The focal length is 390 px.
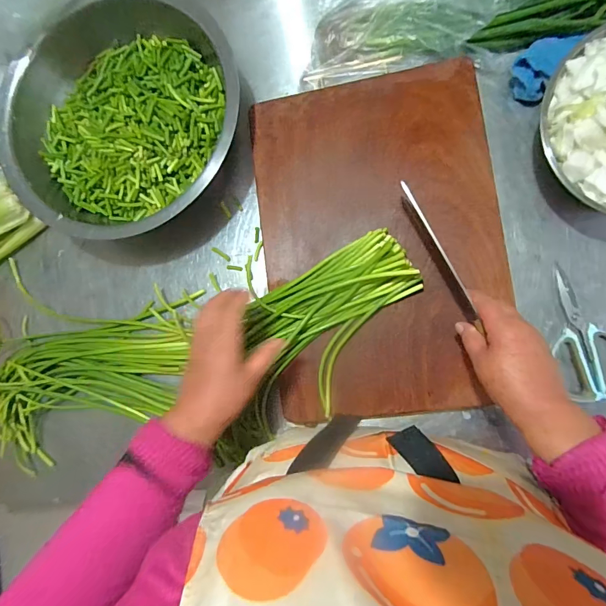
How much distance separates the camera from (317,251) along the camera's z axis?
550 millimetres

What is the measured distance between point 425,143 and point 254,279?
313 millimetres

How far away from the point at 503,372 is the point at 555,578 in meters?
0.211

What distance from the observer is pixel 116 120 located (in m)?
0.572

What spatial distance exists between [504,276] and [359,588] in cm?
43.9

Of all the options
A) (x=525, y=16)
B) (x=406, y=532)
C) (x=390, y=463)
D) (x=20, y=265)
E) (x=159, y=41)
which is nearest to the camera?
(x=406, y=532)

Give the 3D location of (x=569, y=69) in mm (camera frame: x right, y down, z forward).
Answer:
(324, -284, 475)

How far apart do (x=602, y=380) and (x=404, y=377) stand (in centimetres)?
25.3

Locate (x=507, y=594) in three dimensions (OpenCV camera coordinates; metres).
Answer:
(0.103, 0.147, 0.197)

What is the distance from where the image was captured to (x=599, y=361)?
1.679ft

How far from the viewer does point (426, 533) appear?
0.227 metres

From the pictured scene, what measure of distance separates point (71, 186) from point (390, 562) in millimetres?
660

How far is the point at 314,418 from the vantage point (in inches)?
21.58

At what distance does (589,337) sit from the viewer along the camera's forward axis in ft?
1.700

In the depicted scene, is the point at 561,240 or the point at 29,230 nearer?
the point at 561,240

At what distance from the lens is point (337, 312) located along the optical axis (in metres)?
0.535

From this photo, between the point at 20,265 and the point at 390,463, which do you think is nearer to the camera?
the point at 390,463

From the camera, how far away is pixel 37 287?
678 mm

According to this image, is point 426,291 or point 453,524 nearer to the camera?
point 453,524

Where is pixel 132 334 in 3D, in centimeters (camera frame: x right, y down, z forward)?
(-27.4, 5.0, 62.7)

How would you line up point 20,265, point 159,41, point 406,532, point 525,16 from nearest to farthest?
1. point 406,532
2. point 525,16
3. point 159,41
4. point 20,265

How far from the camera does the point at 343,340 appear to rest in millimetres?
546

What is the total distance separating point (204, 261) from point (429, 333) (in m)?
0.356
